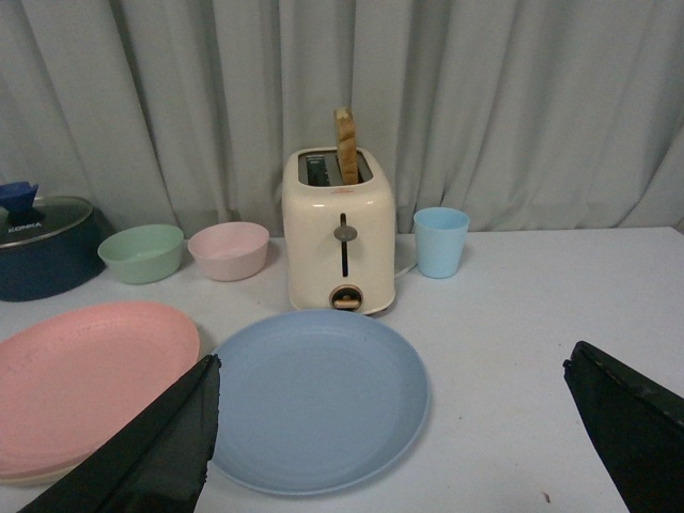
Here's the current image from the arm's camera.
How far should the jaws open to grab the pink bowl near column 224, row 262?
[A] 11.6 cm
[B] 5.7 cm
[A]
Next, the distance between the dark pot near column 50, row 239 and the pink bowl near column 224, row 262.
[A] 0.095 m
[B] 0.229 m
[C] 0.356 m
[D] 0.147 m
[B]
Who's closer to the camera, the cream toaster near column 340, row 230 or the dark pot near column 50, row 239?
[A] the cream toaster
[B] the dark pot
[A]
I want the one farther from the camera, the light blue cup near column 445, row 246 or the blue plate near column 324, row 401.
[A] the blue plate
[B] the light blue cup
[B]
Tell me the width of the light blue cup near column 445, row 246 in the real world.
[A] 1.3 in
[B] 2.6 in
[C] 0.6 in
[B]
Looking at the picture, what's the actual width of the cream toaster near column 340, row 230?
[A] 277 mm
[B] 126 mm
[B]
